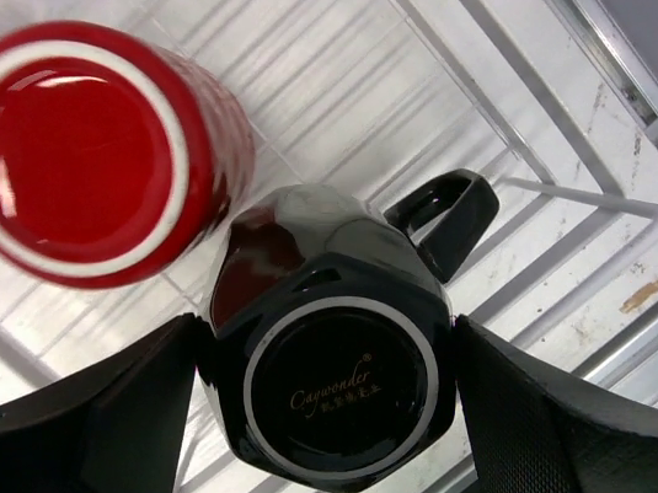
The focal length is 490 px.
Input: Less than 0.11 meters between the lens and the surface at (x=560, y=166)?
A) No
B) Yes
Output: A
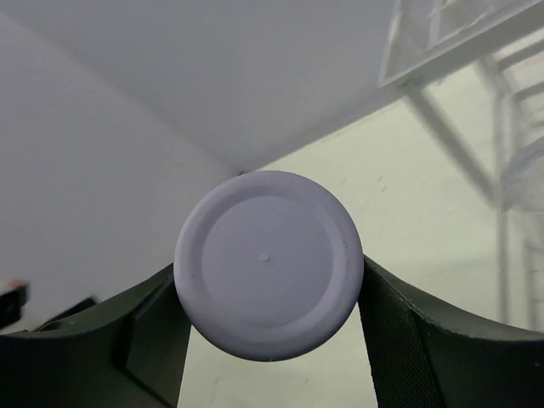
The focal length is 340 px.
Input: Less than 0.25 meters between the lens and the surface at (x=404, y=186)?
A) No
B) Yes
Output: A
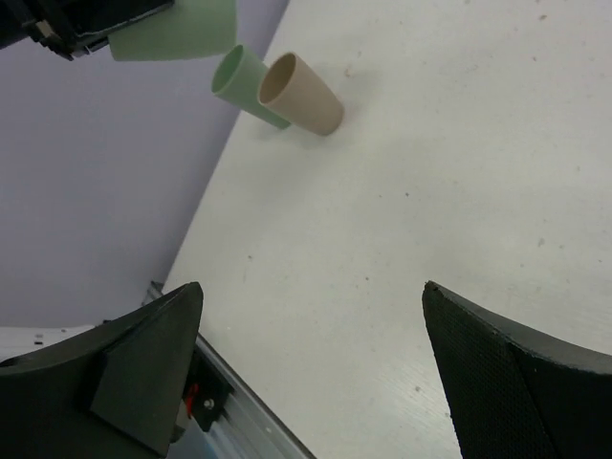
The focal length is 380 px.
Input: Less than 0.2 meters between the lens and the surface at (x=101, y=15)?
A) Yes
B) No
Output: B
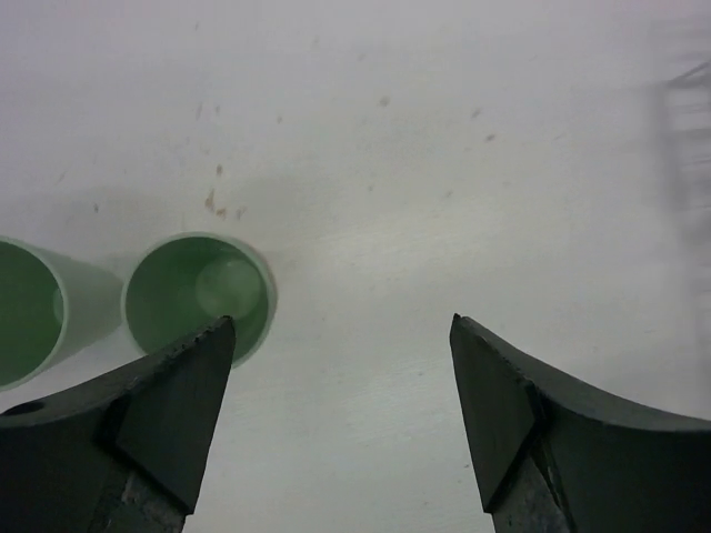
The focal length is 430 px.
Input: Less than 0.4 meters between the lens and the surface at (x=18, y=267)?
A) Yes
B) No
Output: A
